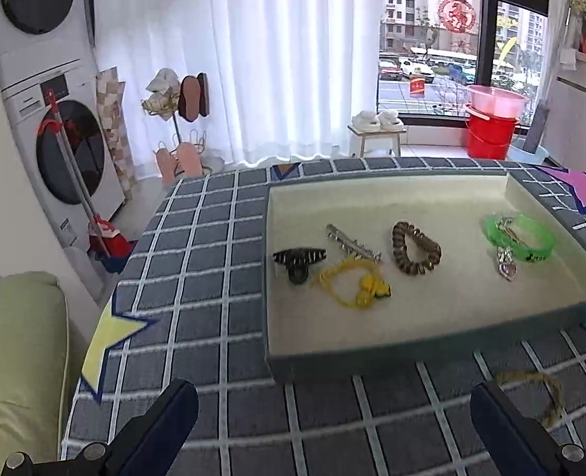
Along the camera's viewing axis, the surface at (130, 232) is 1.477 meters out.
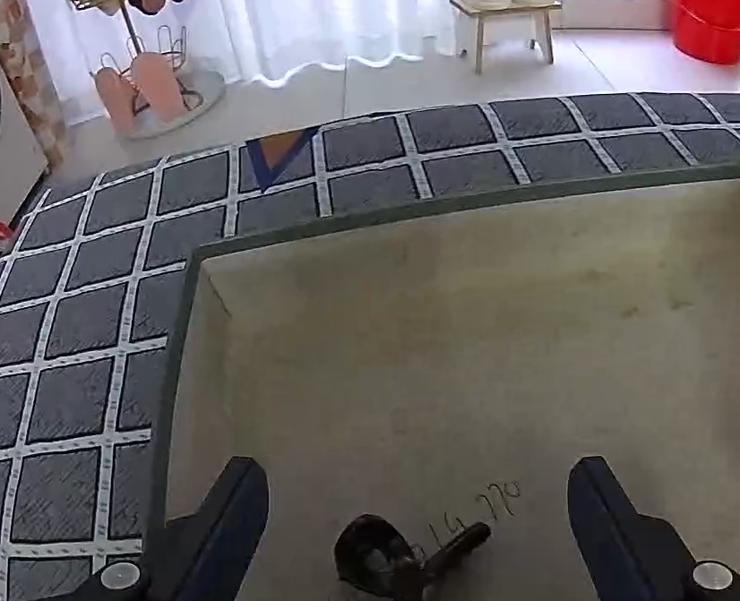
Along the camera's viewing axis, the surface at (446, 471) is 0.144 meters out.
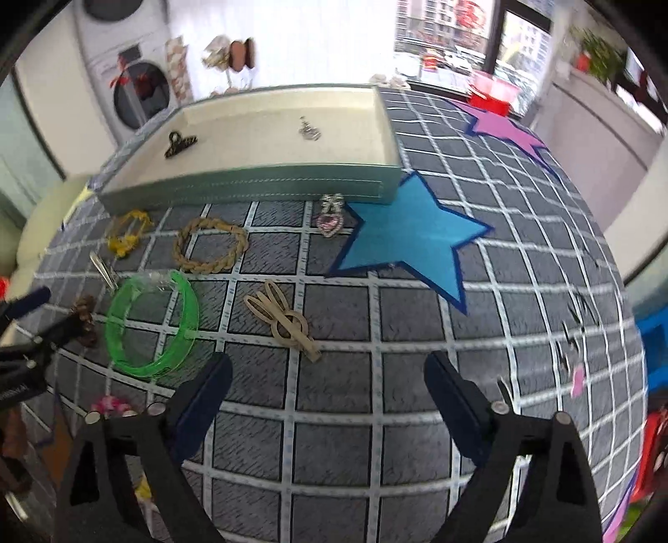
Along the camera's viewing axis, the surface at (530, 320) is 0.133 meters out.
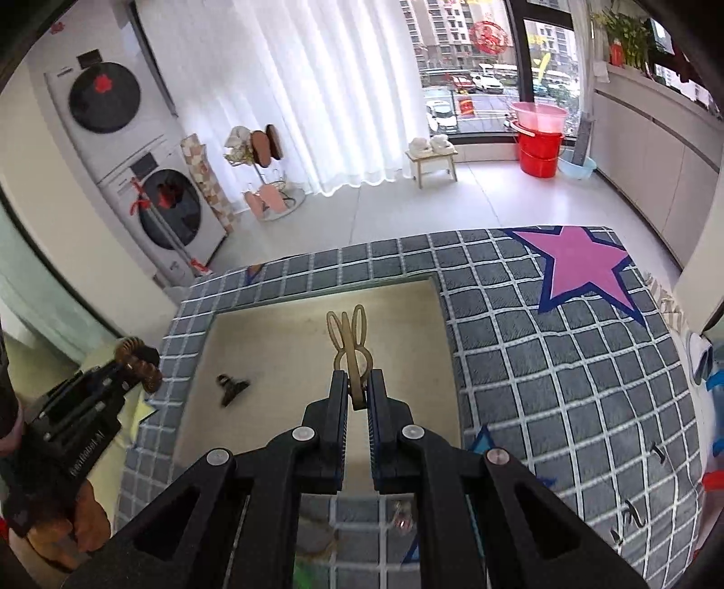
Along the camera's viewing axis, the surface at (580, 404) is 0.183 meters out.
